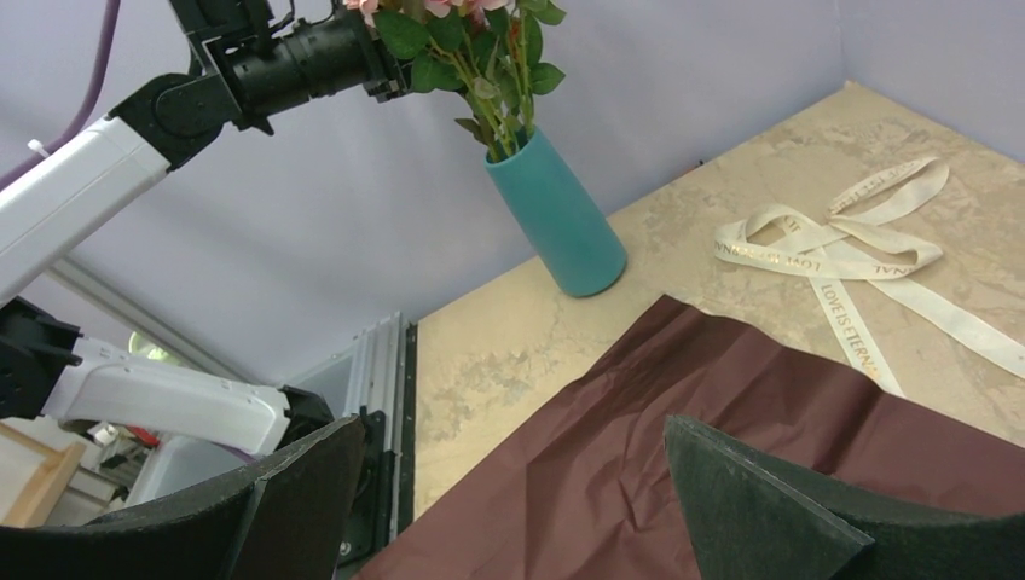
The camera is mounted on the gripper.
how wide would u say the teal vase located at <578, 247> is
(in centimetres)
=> Close to 8.7 cm.
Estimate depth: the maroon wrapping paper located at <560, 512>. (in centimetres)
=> Depth: 49.3 cm.
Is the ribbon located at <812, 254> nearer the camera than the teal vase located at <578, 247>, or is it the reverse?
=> The ribbon sits closer.
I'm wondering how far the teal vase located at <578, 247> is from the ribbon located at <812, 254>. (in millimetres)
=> ~250 mm
